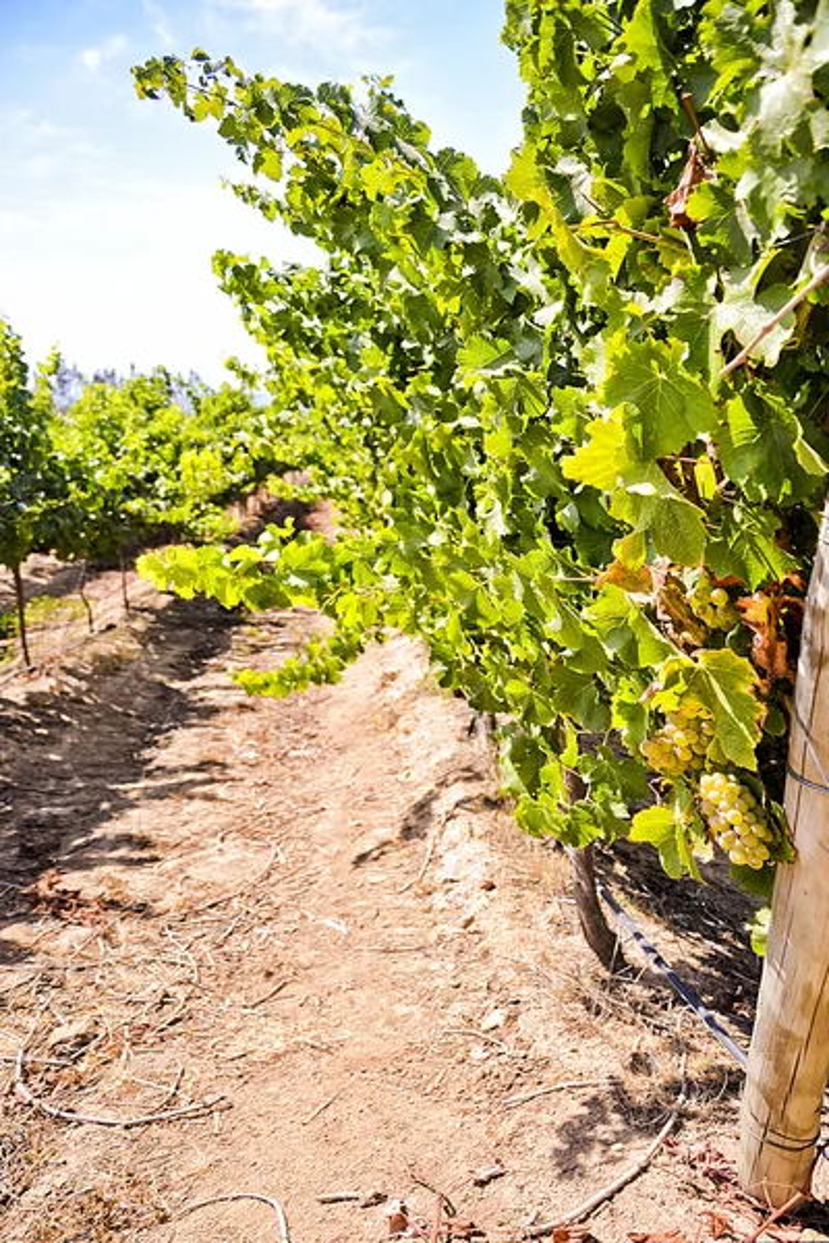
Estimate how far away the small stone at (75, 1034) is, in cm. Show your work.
Endpoints: (48, 1042), (96, 1027)
True size ≈ 19.6 cm
Size in pixels = √((96 − 48)² + (1042 − 1027)²) = 50 px
Focal length ≈ 880 px
Distance from the camera = focal length × true size ÷ size in pixels = 880 × 19.6 ÷ 50 = 345.0 cm
